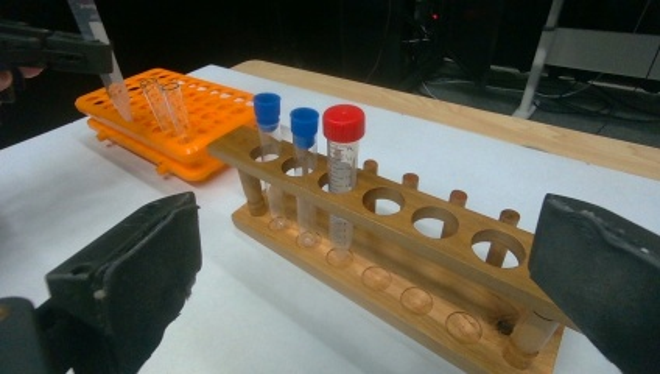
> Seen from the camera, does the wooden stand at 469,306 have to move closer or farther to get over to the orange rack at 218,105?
farther
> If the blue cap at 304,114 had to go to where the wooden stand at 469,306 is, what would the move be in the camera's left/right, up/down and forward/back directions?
right 3.9 in / down 4.5 in / forward 0.7 in
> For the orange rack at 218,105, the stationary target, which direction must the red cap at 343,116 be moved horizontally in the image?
left
